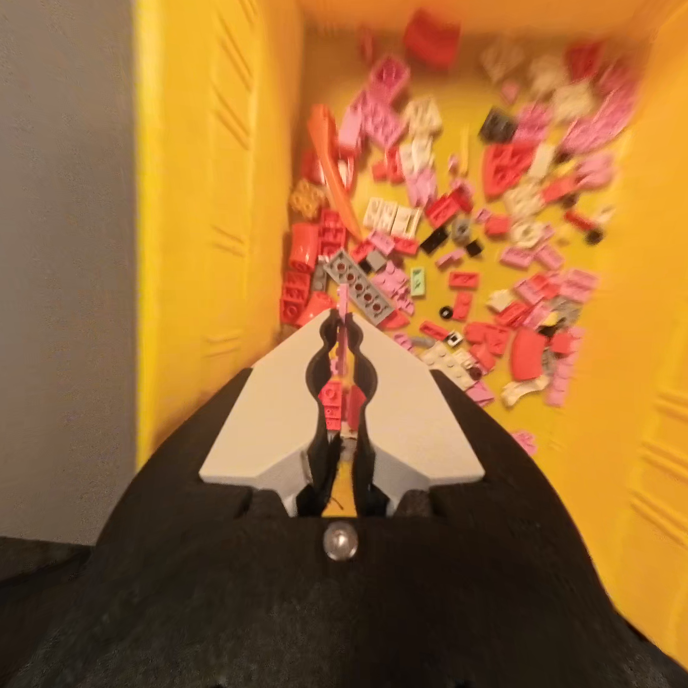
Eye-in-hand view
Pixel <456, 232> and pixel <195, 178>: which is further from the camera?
pixel <456, 232>
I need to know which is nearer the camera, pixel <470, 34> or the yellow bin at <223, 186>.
yellow bin at <223, 186>
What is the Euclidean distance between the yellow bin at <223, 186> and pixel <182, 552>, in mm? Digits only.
123
